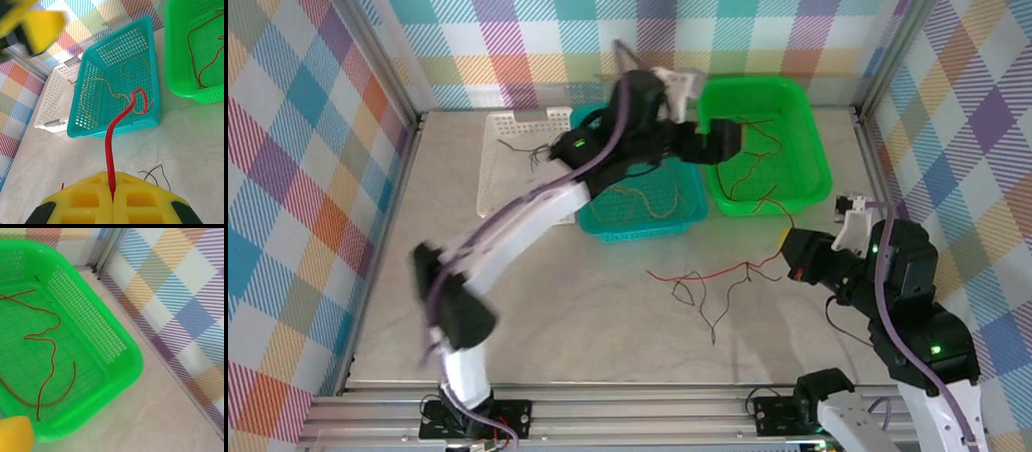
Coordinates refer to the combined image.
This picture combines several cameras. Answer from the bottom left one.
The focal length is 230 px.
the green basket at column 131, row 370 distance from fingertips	36.1 centimeters.
